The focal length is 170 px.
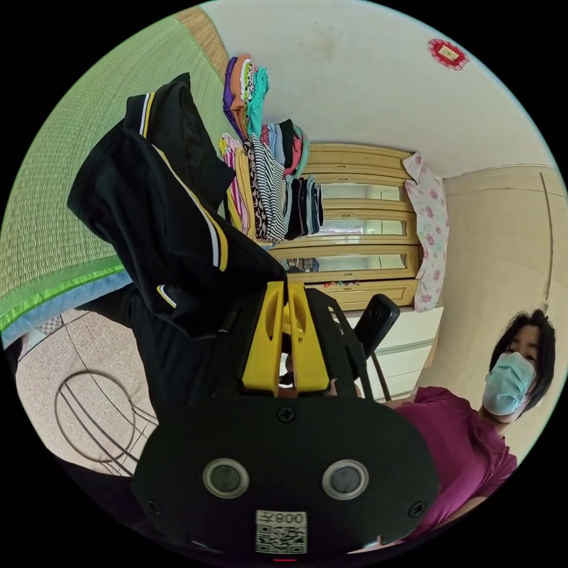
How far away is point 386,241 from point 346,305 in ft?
3.195

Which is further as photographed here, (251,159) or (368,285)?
(368,285)

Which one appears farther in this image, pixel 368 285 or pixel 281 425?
pixel 368 285

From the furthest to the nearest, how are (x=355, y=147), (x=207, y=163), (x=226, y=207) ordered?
(x=355, y=147)
(x=226, y=207)
(x=207, y=163)

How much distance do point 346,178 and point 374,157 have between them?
520mm

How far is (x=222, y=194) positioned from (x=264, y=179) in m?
0.211

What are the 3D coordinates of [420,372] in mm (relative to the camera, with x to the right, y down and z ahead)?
(2482, 1520, 2197)

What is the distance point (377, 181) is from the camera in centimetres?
158.8

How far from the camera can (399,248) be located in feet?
5.934

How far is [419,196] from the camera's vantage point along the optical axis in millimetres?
1488

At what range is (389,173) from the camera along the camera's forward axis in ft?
4.973

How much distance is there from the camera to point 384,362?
220.7cm

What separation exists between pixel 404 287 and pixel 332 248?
1.128 metres

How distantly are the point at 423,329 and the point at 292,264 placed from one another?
7.326 feet

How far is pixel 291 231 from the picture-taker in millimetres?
1435

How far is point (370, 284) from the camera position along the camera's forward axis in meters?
1.963

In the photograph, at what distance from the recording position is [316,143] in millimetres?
1553

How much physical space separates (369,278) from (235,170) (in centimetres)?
190.8

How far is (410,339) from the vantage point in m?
2.052

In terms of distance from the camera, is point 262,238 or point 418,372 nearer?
point 262,238

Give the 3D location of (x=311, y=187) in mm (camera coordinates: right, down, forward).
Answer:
(234, -888, 1300)

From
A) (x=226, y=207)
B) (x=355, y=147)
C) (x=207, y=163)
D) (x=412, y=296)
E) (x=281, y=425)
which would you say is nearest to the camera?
(x=281, y=425)

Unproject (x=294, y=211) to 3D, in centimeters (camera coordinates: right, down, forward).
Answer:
(8.7, -67.2, 135.7)
